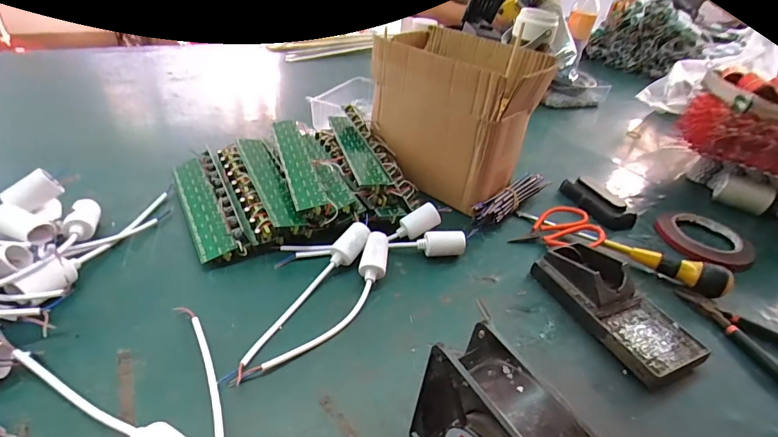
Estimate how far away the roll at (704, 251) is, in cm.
53.5
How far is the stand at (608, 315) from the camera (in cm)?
41.3
